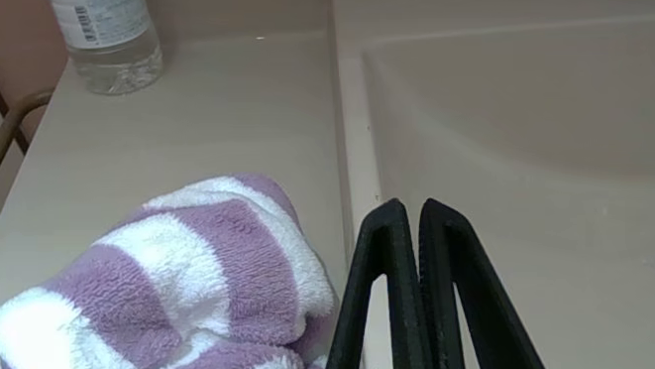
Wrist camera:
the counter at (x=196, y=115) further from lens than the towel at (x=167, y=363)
Yes.

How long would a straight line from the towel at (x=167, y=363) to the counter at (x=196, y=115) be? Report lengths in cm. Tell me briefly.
Around 32.4 centimeters, point to point.

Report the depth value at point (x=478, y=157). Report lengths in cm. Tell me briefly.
I'd say 48.0 centimeters.

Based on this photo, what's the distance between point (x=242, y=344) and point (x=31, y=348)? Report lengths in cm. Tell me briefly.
About 6.8 centimeters.

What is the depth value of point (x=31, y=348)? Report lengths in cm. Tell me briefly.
18.6 centimeters or so.

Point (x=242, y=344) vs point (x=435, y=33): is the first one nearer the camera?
Yes.

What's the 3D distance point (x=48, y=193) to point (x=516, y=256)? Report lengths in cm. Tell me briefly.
Straight line: 32.4 centimeters.

